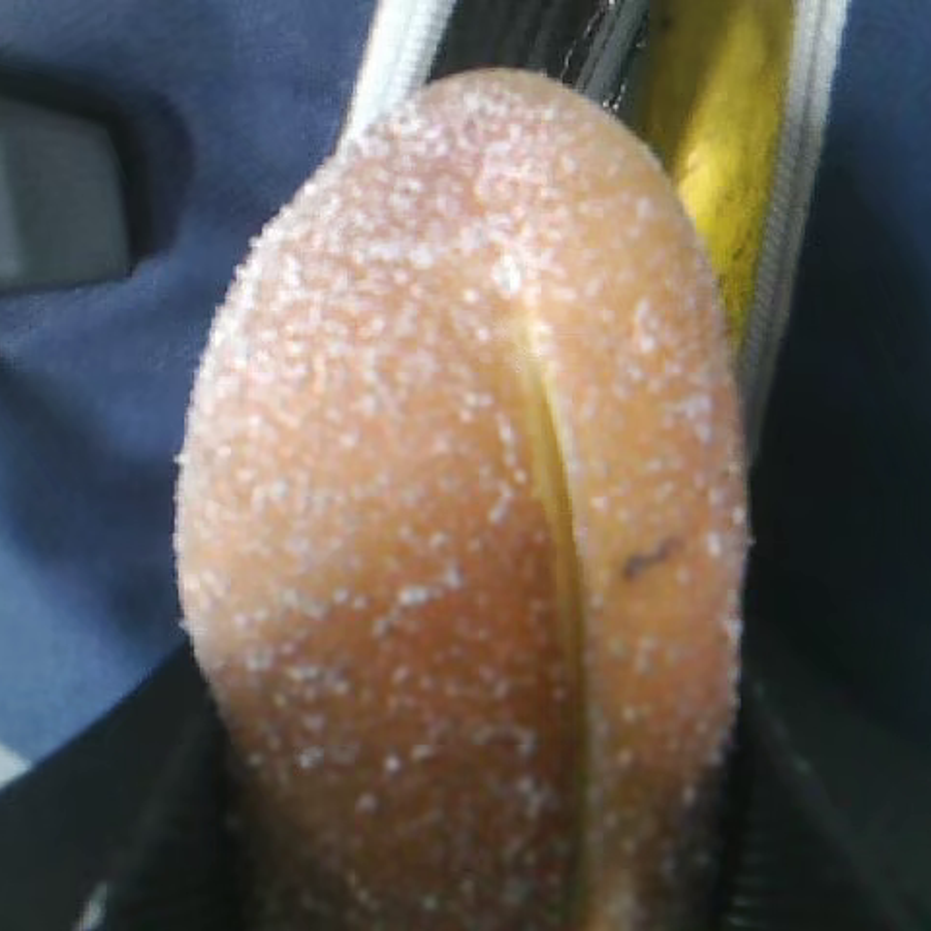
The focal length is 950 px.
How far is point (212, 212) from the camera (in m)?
0.179
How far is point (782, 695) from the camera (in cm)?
8.6
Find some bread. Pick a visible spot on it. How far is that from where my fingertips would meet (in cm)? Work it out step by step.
Where the fingertips would meet: at (474, 629), depth ~ 12.1 cm
Bread: at (464, 522), depth ~ 7.4 cm
Forward = object depth - fingertip depth = 7.4 - 12.1 = -4.7 cm
Right of the fingertips ~ 0.0 cm
Down from the fingertips ~ -1.8 cm
Straight-line distance = sqrt(forward**2 + right**2 + down**2) = sqrt((-4.7)**2 + 0.0**2 + (-1.8)**2) = 5.0 cm
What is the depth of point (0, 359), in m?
0.183
